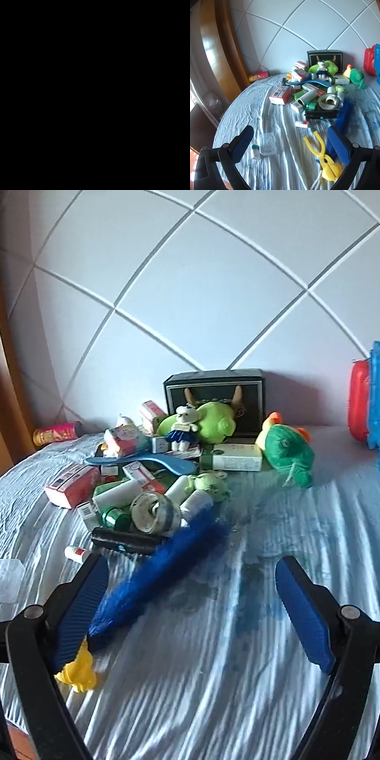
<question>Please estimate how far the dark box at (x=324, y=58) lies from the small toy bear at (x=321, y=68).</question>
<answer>As the crow flies, the dark box at (x=324, y=58) to the small toy bear at (x=321, y=68) is 14.5 cm.</answer>
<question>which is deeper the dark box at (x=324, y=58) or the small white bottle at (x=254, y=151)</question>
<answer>When the dark box at (x=324, y=58) and the small white bottle at (x=254, y=151) are compared by camera distance, the farther is the dark box.</answer>
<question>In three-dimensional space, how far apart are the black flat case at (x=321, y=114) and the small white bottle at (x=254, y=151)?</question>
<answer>Going straight from the black flat case at (x=321, y=114) to the small white bottle at (x=254, y=151) covers 30.1 cm.</answer>
